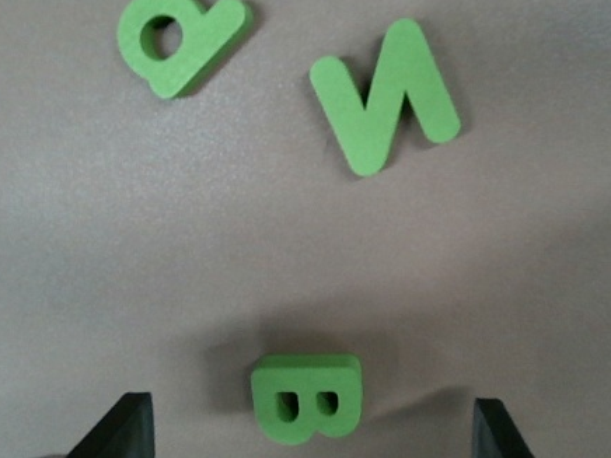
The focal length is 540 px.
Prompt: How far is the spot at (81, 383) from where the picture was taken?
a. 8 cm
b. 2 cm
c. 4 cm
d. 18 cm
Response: d.

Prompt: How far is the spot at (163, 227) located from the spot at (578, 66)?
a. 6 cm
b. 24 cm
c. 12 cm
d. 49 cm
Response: c.

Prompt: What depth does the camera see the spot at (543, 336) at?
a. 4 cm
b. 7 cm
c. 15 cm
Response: c.

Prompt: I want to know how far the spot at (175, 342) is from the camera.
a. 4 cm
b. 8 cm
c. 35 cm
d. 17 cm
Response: d.

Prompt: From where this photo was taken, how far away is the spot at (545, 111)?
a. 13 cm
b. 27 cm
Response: a.

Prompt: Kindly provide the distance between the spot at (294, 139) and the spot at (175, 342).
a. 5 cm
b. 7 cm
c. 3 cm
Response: b.

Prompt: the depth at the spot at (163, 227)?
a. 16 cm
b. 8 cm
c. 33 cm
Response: a.

